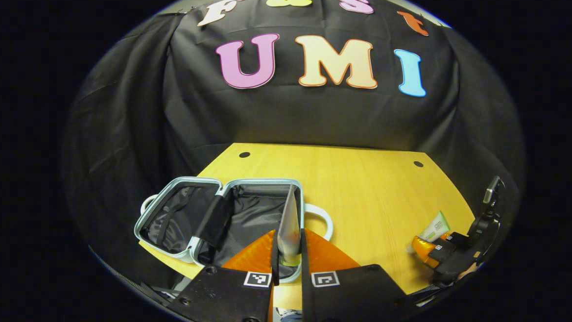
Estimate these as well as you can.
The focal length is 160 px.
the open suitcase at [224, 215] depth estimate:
0.36 metres
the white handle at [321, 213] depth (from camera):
0.34 metres
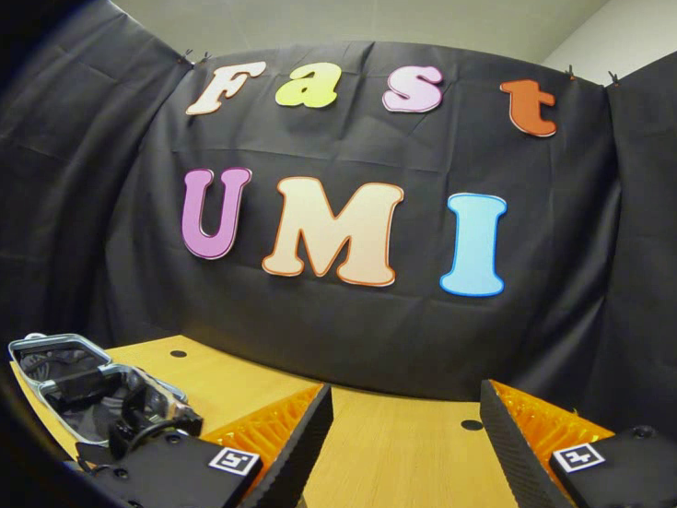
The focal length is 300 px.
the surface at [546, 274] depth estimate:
0.63 metres
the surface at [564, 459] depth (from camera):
0.05 metres
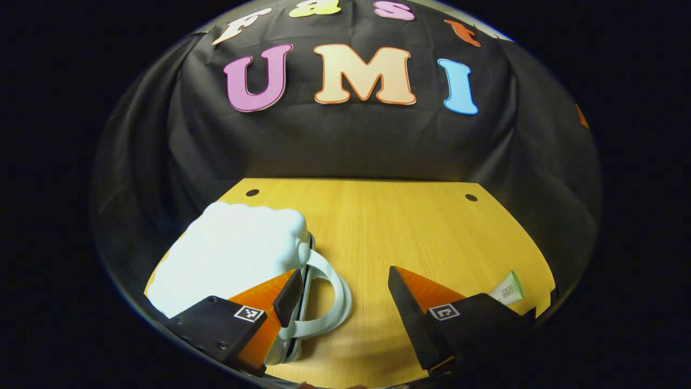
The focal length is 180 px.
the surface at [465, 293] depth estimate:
0.23 metres
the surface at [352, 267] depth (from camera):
0.32 metres
